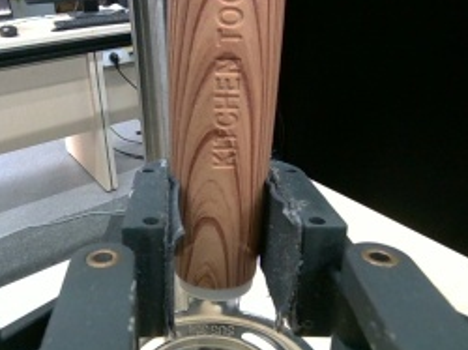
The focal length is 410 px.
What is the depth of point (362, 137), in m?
1.16
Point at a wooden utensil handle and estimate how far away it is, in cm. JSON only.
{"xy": [223, 116], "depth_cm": 8.7}
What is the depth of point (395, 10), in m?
0.98
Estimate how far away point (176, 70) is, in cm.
8.8
